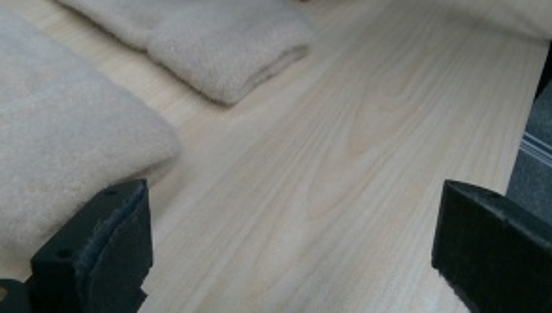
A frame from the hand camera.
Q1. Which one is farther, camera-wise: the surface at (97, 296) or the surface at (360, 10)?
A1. The surface at (360, 10).

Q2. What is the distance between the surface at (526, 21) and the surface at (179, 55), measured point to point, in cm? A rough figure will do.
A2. Around 26 cm.

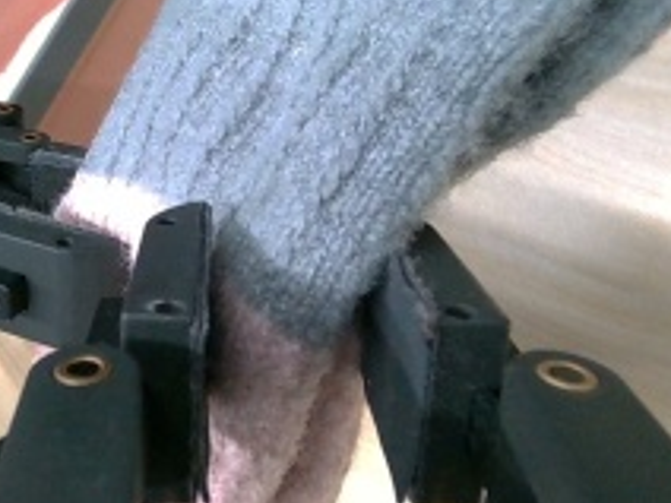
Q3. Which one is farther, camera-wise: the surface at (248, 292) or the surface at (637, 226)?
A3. The surface at (637, 226).

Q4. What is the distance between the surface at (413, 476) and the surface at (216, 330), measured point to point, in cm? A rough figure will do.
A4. Around 3 cm.

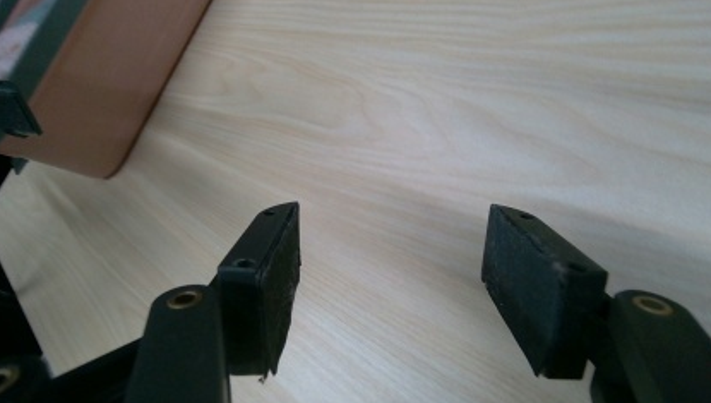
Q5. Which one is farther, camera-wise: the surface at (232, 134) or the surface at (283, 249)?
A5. The surface at (232, 134).

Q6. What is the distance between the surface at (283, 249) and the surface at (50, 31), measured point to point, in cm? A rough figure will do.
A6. Around 28 cm.

